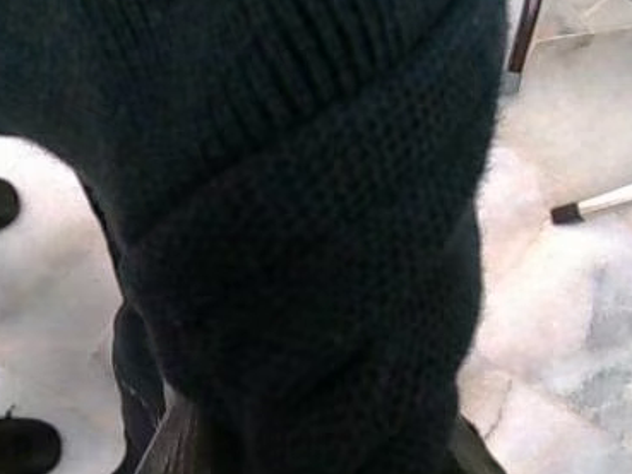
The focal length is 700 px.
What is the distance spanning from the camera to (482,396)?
81.6 cm

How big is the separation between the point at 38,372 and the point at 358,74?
2.337 ft

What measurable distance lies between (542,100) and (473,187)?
3.091 feet

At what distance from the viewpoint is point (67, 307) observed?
0.719 m

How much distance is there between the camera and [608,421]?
2.747 ft

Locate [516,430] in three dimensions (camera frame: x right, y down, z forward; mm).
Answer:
(229, 223, 811)

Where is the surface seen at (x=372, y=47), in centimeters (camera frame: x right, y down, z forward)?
(0.4, -1.5, 5.8)

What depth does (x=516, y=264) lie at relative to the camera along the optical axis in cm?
87.2

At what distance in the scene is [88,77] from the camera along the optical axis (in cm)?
6.3

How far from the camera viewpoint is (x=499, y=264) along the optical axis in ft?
2.847

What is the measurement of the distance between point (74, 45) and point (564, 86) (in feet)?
3.207

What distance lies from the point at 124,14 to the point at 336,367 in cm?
3.6

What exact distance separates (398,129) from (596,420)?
2.848 feet

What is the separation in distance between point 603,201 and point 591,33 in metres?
0.263

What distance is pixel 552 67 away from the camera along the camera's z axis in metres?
0.966

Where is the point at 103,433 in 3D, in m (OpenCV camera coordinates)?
(-0.223, 0.208, 0.696)

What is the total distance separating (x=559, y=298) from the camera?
0.870 metres

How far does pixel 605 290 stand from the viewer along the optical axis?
886 mm
